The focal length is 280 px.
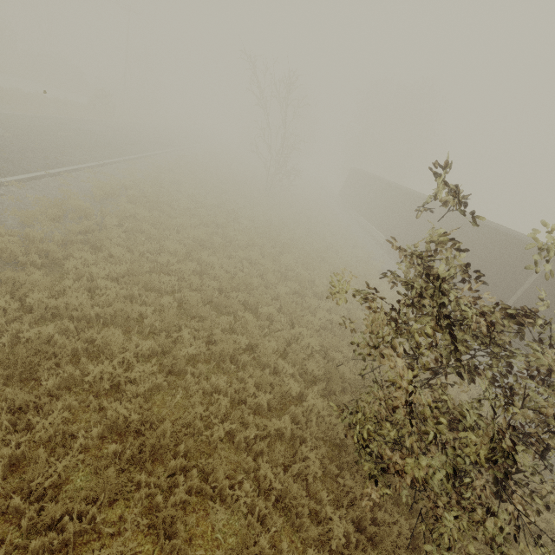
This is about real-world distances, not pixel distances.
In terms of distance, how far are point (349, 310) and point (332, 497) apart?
25.8ft

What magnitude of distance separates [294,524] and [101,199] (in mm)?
13464

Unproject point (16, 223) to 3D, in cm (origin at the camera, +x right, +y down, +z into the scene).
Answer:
(-802, -166, 852)

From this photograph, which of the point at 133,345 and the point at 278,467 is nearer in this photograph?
the point at 278,467

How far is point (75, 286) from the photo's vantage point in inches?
275

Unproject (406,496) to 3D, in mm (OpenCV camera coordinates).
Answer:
(2485, 4226, 5355)

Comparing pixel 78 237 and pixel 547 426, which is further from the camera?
pixel 78 237

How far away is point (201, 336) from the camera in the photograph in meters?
7.29

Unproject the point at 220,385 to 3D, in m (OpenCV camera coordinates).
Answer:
(-1.26, 2.40, 6.16)

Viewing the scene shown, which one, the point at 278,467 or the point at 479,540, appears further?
the point at 479,540

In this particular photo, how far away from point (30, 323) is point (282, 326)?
627 cm

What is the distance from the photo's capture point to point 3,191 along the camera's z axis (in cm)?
974

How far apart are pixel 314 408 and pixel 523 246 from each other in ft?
37.4

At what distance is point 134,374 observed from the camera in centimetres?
524

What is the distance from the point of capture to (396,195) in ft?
72.6

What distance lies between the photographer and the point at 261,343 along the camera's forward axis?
308 inches

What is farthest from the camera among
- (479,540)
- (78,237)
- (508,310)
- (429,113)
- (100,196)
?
(429,113)

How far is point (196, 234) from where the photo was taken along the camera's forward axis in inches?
465

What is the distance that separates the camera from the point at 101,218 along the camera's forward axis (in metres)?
10.9

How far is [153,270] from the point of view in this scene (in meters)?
9.47

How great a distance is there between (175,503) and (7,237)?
25.3 ft

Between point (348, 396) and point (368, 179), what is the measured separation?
25940 mm

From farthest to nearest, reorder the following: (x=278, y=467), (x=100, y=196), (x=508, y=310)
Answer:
(x=100, y=196), (x=278, y=467), (x=508, y=310)
